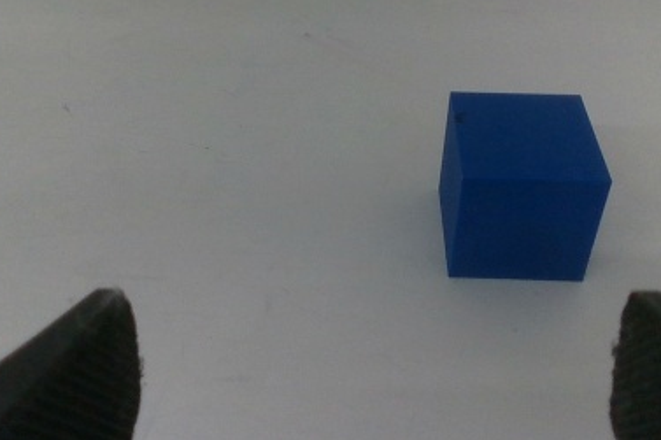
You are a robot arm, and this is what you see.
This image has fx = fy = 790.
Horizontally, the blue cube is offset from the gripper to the right.
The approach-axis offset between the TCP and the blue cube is 15 centimeters.
